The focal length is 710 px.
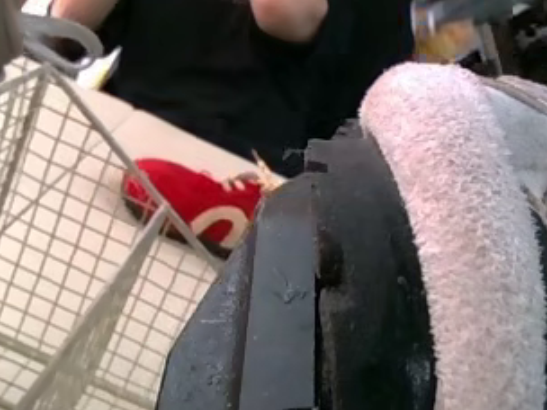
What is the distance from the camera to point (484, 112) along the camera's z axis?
0.072 meters

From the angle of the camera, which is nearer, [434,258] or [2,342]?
[434,258]

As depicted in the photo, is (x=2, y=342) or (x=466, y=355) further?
(x=2, y=342)

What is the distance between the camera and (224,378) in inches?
2.54

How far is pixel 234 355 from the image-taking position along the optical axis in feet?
0.217

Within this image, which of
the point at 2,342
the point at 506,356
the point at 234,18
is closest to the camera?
the point at 506,356

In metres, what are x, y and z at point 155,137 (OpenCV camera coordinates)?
(-0.121, -0.071, 0.740)

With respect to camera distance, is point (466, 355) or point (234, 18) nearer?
point (466, 355)

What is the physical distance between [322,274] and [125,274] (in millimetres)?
230

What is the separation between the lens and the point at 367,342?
6.4cm

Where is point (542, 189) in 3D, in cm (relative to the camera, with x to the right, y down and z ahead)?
(3.8, -0.2, 9.9)

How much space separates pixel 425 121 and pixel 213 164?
67.7 cm

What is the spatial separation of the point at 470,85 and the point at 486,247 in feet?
0.066

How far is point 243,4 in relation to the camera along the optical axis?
1176mm

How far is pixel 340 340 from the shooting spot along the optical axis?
0.065 m

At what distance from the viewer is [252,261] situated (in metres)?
0.075

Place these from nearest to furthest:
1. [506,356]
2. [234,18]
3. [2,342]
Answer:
[506,356], [2,342], [234,18]

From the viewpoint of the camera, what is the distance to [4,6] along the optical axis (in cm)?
23.6

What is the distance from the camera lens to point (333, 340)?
6.5 cm

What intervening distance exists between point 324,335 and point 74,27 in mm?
233

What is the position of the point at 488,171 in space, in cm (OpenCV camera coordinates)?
(2.1, -0.3, 6.7)
